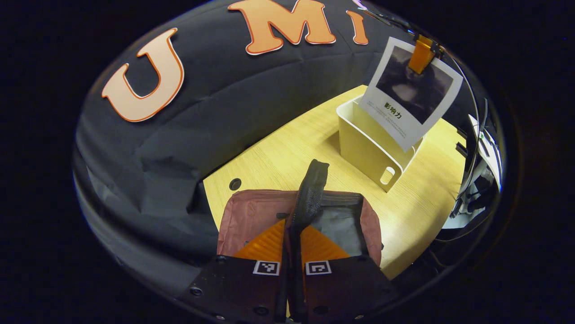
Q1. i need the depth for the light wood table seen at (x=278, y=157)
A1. I'd say 55.6 cm.

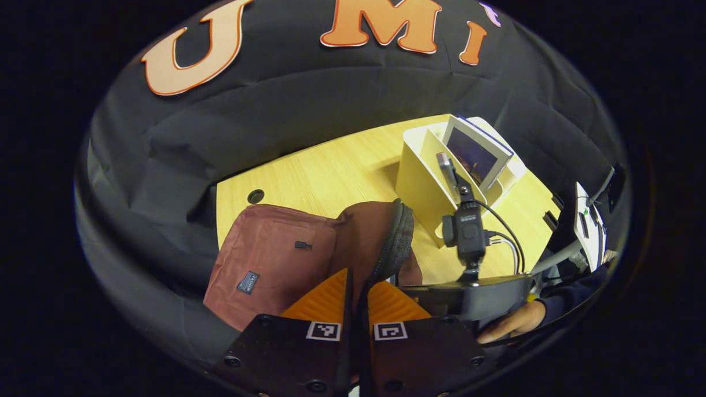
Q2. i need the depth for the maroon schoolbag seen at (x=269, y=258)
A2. I'd say 31.7 cm.

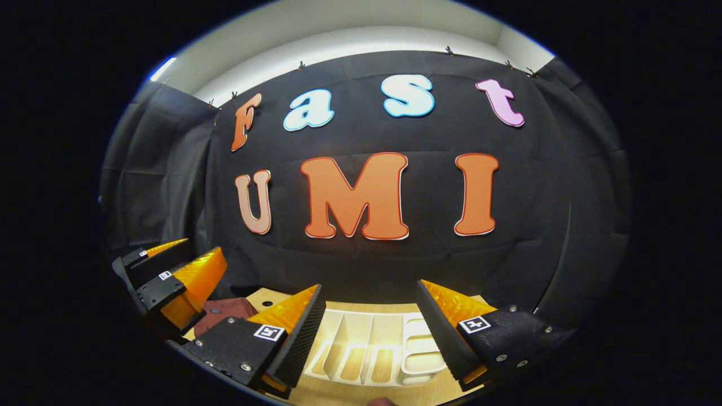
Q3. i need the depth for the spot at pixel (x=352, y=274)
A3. I'd say 63.9 cm.

